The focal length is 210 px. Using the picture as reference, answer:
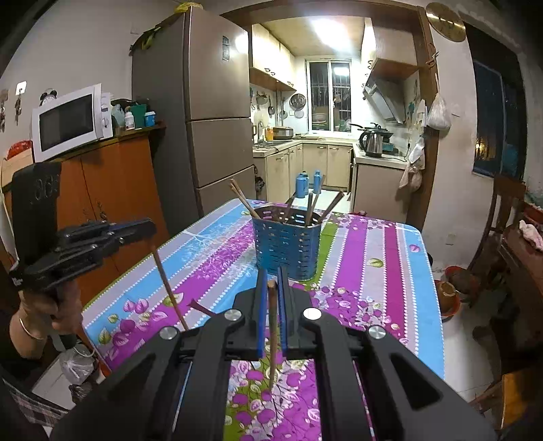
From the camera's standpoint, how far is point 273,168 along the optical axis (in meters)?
2.014

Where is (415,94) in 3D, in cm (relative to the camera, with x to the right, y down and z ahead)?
(126.3, -115.9, 124.3)

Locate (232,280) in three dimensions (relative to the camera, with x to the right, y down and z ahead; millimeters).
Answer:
(-93, 128, 467)

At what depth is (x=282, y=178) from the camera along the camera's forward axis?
7.684 feet

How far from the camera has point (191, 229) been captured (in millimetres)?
690

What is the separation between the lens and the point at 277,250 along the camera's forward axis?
0.442 metres

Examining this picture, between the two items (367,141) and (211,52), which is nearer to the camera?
(211,52)

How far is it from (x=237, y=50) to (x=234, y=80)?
0.239m

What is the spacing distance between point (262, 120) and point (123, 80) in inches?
85.40

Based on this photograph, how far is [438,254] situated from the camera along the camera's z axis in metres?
1.316

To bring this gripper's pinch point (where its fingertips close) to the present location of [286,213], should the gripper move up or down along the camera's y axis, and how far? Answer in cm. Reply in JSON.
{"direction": "up", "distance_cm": 6.3}

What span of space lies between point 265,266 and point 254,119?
8.407ft

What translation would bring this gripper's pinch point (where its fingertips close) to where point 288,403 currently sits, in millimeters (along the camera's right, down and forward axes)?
(22, 221, 89)

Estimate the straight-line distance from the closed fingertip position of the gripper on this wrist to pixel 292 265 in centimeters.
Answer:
32.1

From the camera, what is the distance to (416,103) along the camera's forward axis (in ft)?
4.168

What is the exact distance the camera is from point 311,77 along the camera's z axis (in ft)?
9.468

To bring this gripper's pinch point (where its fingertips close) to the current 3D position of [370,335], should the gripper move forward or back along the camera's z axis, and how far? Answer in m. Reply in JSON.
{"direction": "back", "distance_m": 0.069}

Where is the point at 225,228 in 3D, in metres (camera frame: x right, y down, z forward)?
(-0.157, 0.011, 0.689)

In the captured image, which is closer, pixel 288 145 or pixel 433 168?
pixel 433 168

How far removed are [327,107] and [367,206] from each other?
2336 millimetres

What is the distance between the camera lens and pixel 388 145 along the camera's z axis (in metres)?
1.834

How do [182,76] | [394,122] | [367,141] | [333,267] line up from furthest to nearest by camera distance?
1. [394,122]
2. [367,141]
3. [182,76]
4. [333,267]

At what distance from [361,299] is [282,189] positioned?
82.45 inches

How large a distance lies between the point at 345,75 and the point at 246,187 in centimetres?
296.5

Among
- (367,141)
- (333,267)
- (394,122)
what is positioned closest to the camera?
(333,267)

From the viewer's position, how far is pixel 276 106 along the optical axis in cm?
312.5

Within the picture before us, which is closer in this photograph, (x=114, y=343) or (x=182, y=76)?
(x=114, y=343)
